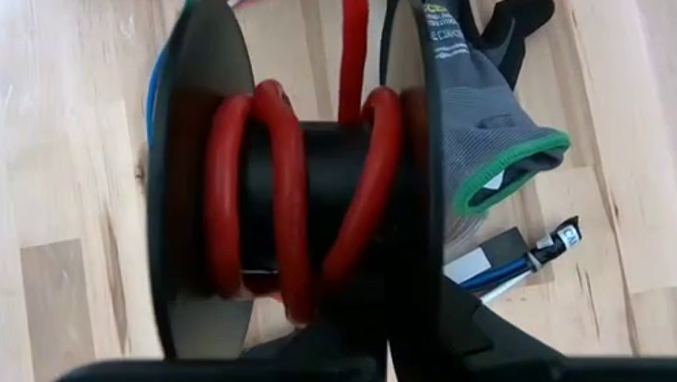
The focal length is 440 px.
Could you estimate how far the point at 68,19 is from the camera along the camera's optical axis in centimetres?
31.4

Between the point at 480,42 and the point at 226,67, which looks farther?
the point at 480,42

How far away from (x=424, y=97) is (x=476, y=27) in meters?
0.22

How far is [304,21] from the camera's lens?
302 mm

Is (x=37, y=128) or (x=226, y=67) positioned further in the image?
(x=37, y=128)

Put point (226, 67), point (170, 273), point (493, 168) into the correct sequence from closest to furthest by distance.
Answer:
point (170, 273)
point (226, 67)
point (493, 168)

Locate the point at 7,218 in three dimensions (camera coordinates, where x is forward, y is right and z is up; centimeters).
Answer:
(30.5, -23.0, -1.9)

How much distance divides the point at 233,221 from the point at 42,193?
28.5cm

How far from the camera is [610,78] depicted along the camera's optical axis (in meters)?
0.29

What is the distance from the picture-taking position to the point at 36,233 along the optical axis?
30.3cm

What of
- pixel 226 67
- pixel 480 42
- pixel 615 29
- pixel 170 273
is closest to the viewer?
pixel 170 273

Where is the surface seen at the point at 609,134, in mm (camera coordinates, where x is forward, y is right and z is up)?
(284, 176, 37)

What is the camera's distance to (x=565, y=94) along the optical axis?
288 mm

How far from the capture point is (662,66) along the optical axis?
285 millimetres

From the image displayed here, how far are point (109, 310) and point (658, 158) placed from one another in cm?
37.5

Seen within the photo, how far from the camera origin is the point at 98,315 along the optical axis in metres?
0.30

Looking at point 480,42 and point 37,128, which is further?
point 37,128

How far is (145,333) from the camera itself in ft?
0.96

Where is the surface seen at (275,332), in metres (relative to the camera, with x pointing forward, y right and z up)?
(0.287, -0.041, -0.092)

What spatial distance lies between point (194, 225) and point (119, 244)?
24.9 centimetres

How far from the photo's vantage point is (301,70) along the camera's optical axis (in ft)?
0.98

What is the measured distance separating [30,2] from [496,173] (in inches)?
13.40

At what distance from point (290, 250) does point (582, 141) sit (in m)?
0.26
